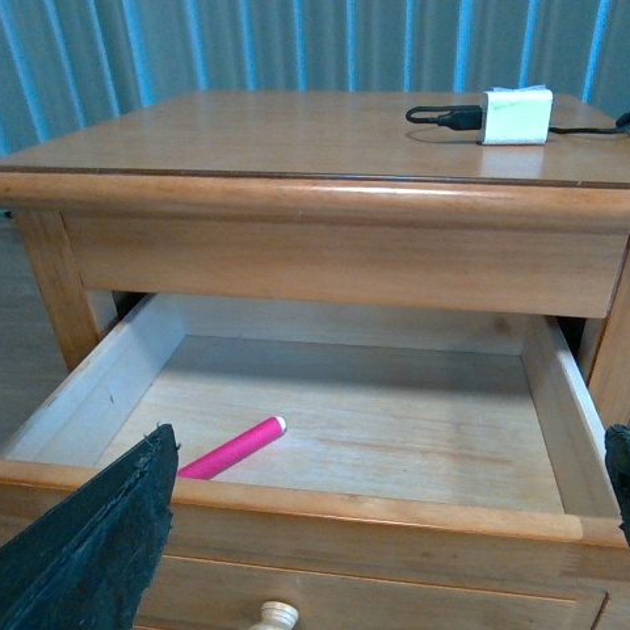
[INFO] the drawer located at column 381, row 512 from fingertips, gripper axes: Right: 1.0 cm, down: 11.1 cm, forward: 7.5 cm.
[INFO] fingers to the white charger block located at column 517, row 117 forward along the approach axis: 31.0 cm.
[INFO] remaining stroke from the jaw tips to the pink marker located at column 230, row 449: 20.9 cm.
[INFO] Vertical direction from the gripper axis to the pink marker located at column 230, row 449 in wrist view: Down.
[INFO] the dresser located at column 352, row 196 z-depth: 31.0 cm.
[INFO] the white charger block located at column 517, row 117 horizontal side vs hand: Right.
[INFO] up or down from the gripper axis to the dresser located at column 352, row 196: Down.
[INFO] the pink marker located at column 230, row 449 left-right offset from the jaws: Left: 8.9 cm.
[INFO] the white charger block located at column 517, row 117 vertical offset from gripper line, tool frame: Up: 1.1 cm.
